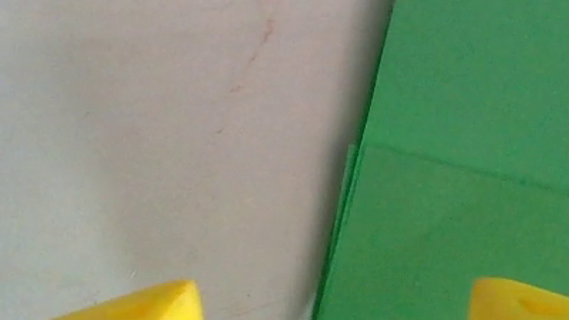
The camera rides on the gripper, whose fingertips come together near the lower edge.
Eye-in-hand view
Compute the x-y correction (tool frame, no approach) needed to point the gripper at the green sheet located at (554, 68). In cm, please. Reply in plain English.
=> That's 6.4 centimetres right and 1.1 centimetres up.
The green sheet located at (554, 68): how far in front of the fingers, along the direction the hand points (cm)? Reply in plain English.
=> Approx. 8.0 centimetres.
